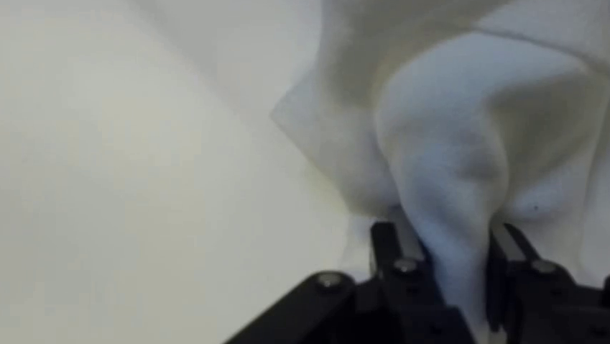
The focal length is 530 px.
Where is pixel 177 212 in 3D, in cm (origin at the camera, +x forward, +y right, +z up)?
(22.1, -5.2, -1.7)

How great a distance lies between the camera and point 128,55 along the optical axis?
0.20 meters

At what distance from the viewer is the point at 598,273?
182mm

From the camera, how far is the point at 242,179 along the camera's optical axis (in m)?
0.21

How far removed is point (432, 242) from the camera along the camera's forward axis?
136 millimetres

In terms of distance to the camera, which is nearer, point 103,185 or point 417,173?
point 417,173

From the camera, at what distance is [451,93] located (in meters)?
0.14

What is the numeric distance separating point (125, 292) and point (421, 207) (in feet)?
0.54

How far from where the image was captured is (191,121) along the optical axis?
0.20 meters

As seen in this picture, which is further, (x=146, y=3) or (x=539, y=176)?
(x=146, y=3)

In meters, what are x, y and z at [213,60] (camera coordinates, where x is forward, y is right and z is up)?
(0.189, -0.032, 0.039)

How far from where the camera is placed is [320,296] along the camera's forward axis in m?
0.11

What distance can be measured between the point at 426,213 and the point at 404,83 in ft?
0.12

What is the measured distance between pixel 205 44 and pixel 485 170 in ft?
0.35

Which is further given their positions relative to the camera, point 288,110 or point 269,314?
point 288,110

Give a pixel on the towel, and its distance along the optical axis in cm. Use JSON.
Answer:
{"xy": [447, 118], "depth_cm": 13.6}

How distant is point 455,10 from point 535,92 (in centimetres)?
3.1

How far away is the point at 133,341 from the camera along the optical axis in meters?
0.26
